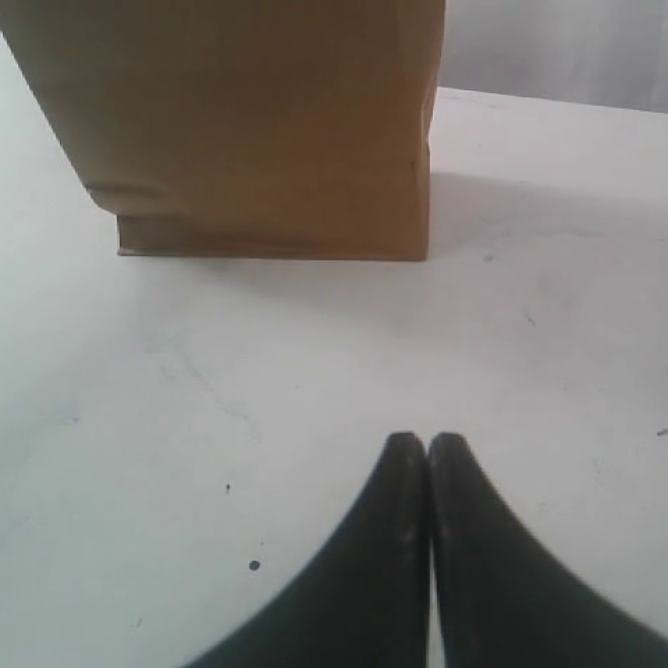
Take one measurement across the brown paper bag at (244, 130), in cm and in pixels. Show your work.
Actual span ~ 22.5 cm
Opposite edges: (54, 130), (427, 130)
Apparent span = 427 - 54 = 373 px
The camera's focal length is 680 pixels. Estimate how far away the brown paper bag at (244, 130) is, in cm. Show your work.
Distance from the camera = focal length * actual span / apparent span = 680 * 22.5 / 373 = 41.0 cm
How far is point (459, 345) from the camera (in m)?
0.395
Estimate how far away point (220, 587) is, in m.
0.276
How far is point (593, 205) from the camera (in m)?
0.529
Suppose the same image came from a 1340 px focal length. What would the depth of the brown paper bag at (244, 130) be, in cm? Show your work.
Distance from the camera = focal length * actual span / apparent span = 1340 * 22.5 / 373 = 80.8 cm
